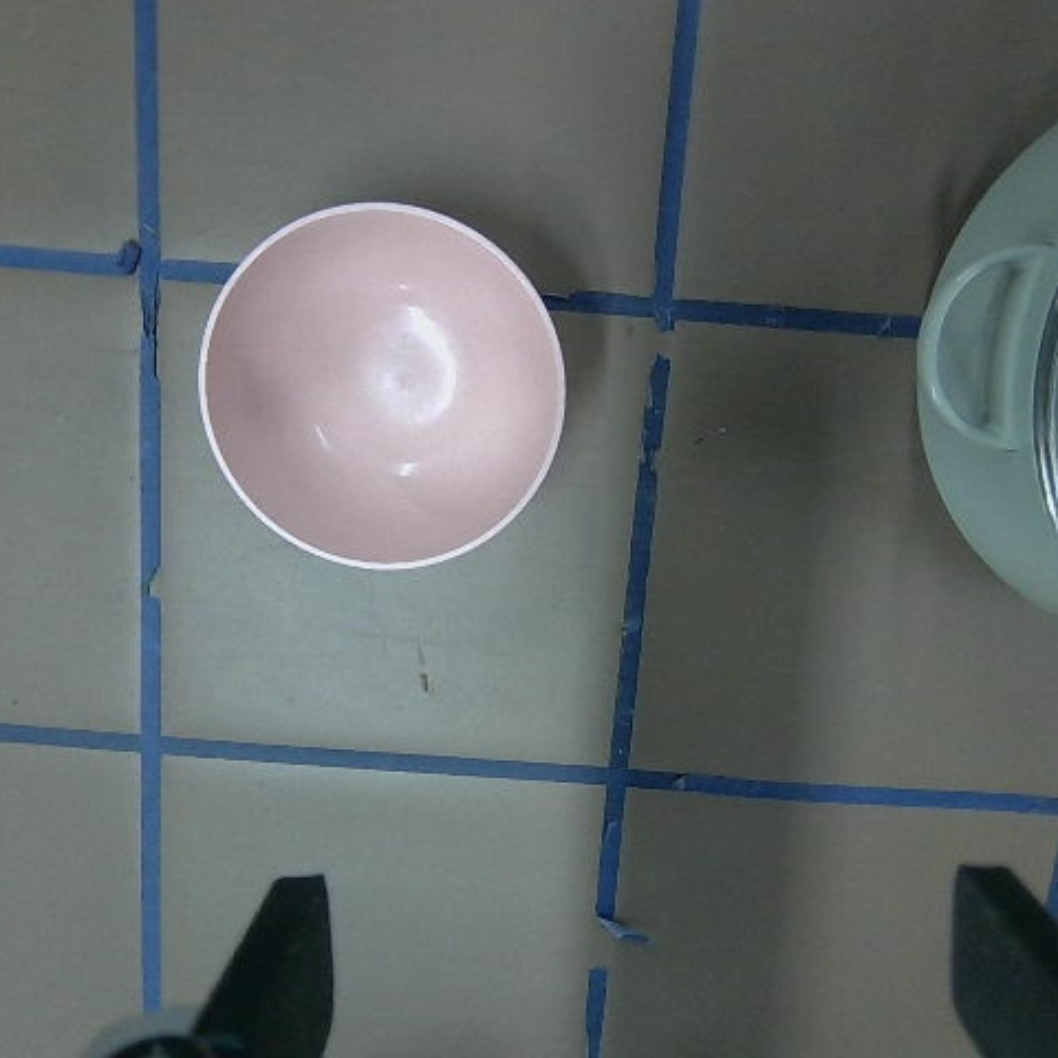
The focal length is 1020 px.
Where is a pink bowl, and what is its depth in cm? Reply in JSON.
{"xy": [384, 362], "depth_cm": 47.3}
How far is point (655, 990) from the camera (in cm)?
55.0
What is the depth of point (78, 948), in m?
0.544
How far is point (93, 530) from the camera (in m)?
0.497
